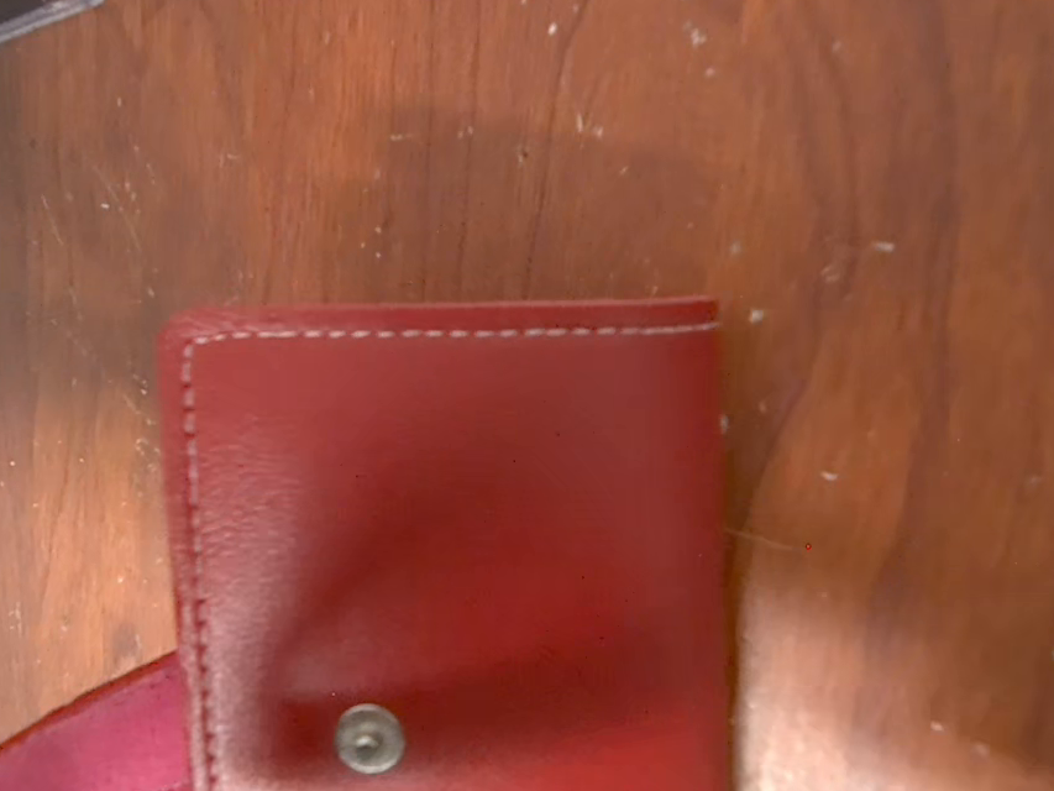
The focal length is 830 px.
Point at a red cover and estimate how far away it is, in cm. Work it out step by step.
Pixel: (449, 477)
Endpoints: (192, 705), (726, 688)
Span in the image = sqrt((726 - 192)^2 + (705 - 688)^2) = 534 px
Real span ≈ 7.0 cm
Distance from the camera = focal length * real span / span in the image = 830 * 7.0 / 534 = 10.9 cm
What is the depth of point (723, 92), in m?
0.114
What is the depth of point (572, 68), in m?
0.123
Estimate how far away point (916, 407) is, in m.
0.109
